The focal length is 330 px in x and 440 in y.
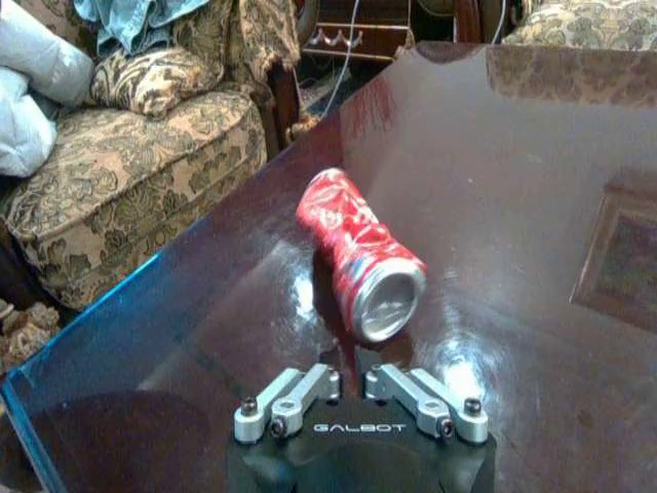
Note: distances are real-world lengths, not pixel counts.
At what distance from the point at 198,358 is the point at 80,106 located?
38.53 inches

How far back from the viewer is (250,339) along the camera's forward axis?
0.27m

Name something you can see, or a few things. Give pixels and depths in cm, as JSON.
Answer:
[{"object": "can", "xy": [358, 258], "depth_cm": 23.3}, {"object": "table", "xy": [493, 154], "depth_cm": 41.7}]

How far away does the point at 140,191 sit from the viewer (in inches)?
26.51

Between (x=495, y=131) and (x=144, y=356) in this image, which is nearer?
(x=144, y=356)

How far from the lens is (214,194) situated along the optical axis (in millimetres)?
808

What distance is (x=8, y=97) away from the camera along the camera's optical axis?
643 mm

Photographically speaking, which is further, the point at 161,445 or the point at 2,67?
the point at 2,67

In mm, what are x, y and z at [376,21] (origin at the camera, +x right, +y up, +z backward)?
(177, 702, -1351)

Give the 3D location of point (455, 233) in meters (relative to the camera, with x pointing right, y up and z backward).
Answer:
(0.121, 0.013, -0.327)

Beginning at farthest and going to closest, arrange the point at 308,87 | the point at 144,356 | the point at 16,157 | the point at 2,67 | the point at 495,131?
the point at 308,87 → the point at 2,67 → the point at 16,157 → the point at 495,131 → the point at 144,356

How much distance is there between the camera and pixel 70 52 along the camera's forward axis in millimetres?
870

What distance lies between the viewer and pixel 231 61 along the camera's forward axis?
91.6 cm

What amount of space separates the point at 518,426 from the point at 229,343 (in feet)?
0.70

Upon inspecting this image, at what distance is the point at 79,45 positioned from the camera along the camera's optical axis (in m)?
1.00

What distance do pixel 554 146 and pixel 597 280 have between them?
195 millimetres

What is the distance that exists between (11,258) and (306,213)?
24.18 inches

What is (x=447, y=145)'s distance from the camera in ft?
1.47
